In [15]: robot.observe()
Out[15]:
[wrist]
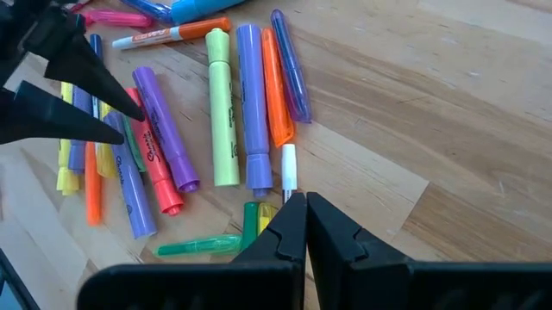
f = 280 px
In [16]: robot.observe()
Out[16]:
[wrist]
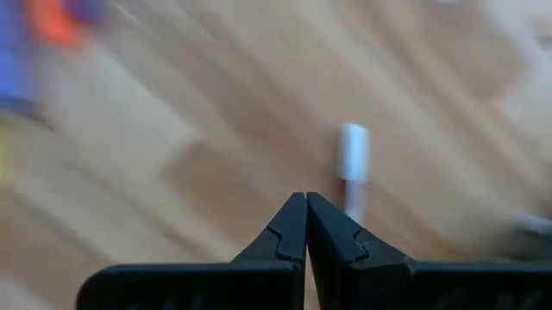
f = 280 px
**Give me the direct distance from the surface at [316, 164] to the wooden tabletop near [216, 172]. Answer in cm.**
About 5.8 cm

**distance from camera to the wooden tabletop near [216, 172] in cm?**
About 15.7 cm

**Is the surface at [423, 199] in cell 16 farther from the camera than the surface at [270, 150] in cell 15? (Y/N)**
N

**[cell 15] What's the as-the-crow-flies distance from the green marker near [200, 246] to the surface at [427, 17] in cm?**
About 21.8 cm

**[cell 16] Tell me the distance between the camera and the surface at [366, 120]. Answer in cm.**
About 16.2 cm

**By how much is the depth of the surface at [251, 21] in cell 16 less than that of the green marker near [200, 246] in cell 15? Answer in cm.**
6.4 cm

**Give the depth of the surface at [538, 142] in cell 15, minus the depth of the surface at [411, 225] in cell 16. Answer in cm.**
-3.2 cm

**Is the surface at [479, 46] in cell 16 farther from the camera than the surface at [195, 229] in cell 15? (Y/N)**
N

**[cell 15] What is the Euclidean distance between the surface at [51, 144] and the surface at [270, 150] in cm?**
About 28.1 cm

